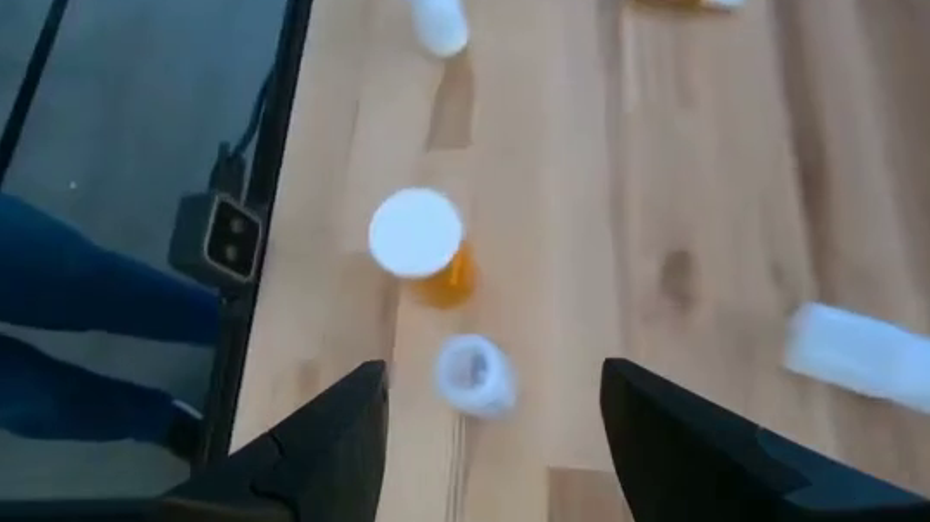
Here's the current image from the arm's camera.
Q1. Which of the white cap at (414,223) or the white bottle at (847,348) has the larger y coordinate if y increases upward in the image?
(A) the white bottle (B) the white cap
A1. (B)

Q2. If a caption for this image read 'the white cap at (414,223) is on the right, the white bottle at (847,348) is on the left', would the caption contain an error?
(A) no (B) yes
A2. (B)

Q3. Is the white cap at (414,223)'s center x pixel coordinate less than the white bottle at (847,348)'s?
(A) yes (B) no
A3. (A)

Q4. Going from the top of the image toward the bottom, which do you get to later: the white bottle at (847,348) or the white cap at (414,223)?
(A) the white bottle (B) the white cap
A4. (A)

